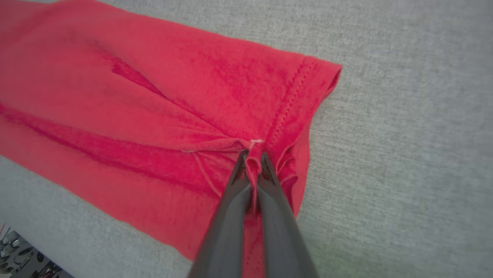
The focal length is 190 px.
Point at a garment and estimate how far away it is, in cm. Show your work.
Location: (136, 155)
Endpoints: (123, 221), (173, 22)
Size in the image = √((173 − 123)² + (221 − 22)²) = 205 px
Real size ≈ 13.6 cm
Distance = focal length × real size / size in the image = 190 × 13.6 / 205 = 12.6 cm
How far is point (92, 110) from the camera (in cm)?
13.2
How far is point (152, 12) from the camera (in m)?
0.137
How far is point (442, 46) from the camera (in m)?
0.094
